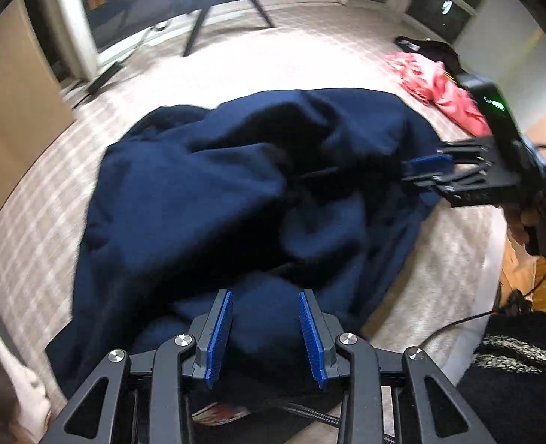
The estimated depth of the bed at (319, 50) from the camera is 15.0 inches.
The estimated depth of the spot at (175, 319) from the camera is 4.8 inches.
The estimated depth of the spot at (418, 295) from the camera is 8.8 inches.
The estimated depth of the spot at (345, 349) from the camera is 2.6 inches.
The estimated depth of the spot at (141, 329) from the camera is 4.7 inches.
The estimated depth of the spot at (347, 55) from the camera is 15.3 inches.
